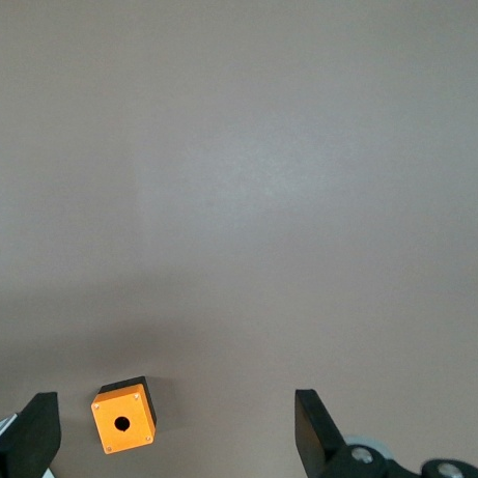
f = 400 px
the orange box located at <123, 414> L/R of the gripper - Left
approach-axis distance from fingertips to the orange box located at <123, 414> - 377 millimetres
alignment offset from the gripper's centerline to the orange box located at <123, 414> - Left 98 millimetres, down 216 millimetres
